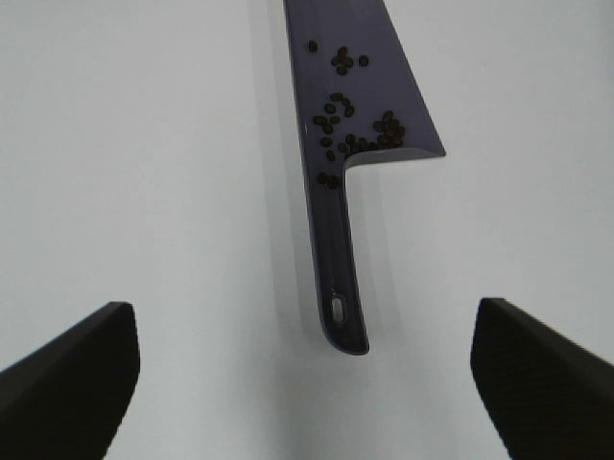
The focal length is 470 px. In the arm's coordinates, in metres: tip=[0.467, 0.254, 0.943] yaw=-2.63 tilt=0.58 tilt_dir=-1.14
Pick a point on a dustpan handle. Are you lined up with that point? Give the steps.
Dustpan handle: pixel (342, 306)
Where the gripper would land: (281, 320)
Gap right in the image ≈ 0.041 m
Gap up in the image ≈ 0.010 m
Image right, in the arm's axes = (cos(yaw), sin(yaw)) = (cos(-2.63), sin(-2.63)) = (-0.872, -0.490)
Image up, in the arm's axes = (-sin(yaw), cos(yaw)) = (0.490, -0.872)
Move = gap right * image right + gap up * image up = 0.041 * (-0.872, -0.490) + 0.010 * (0.490, -0.872) = (-0.031, -0.029) m
Target = tip + move = (0.467, 0.254) + (-0.031, -0.029) = (0.436, 0.225) m
Length of the move = sqrt((-0.031)^2 + (-0.029)^2) = 0.042 m
Lined up (within 0.02 m)? 0.042 >= 0.02, so no
